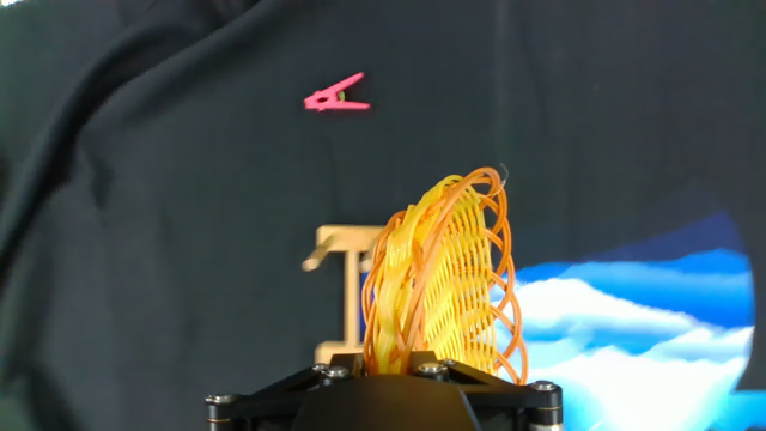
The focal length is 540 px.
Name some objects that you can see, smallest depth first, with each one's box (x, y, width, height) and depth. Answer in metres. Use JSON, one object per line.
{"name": "pink clothespin", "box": [304, 73, 66, 38], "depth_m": 0.478}
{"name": "light wooden stand", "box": [303, 225, 80, 138], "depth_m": 0.496}

